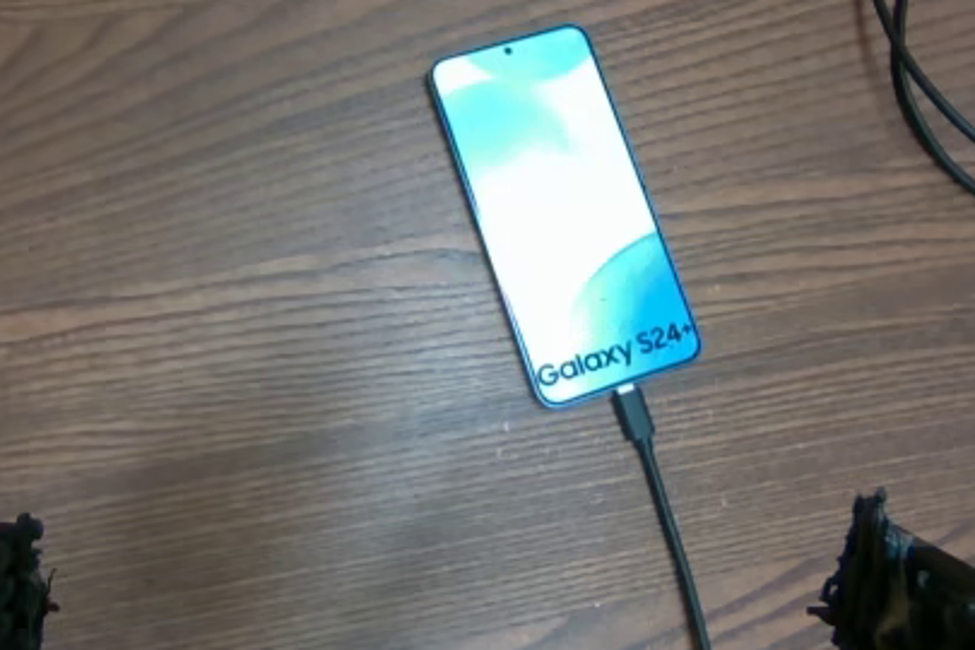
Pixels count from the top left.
**Question:** check: width of the phone < 12 cm? Answer yes or no.
**Answer:** Yes

